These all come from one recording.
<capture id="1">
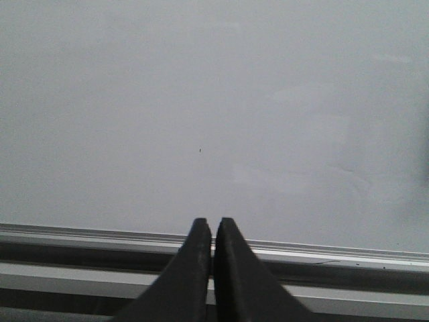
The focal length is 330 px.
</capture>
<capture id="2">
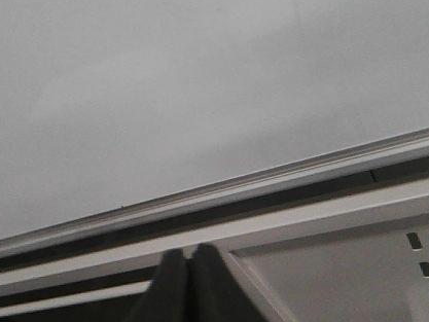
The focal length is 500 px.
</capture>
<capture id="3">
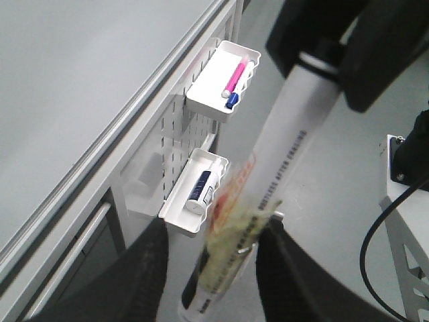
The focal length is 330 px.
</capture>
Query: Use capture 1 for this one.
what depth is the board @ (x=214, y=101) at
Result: That's 267 mm.
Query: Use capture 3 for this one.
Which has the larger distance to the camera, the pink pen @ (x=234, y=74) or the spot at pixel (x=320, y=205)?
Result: The spot at pixel (x=320, y=205), I'd say.
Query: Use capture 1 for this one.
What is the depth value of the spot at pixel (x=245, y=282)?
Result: Approximately 74 mm.
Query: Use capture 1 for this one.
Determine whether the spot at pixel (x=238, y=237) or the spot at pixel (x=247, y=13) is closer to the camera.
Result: The spot at pixel (x=238, y=237), by the look of it.
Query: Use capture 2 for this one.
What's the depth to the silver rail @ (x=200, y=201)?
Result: That's 351 mm.
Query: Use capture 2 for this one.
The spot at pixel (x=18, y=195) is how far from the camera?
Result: About 370 mm from the camera.
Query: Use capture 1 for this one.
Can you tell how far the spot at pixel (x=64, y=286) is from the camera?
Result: Looks like 324 mm.
